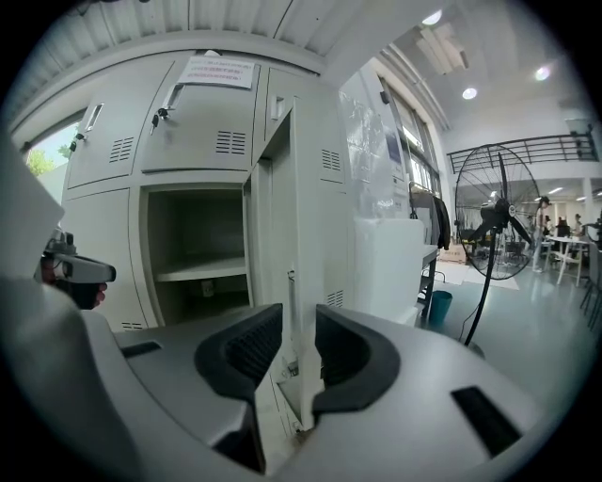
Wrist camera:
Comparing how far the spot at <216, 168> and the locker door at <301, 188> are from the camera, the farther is the spot at <216, 168>.
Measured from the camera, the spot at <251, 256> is 307 mm away.
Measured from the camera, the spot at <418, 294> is 674 mm away.
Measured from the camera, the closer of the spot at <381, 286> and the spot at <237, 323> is the spot at <237, 323>.
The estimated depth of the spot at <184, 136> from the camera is 231 mm.
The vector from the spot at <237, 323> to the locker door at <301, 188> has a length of 101 mm.
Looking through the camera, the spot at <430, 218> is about 1383 mm away.
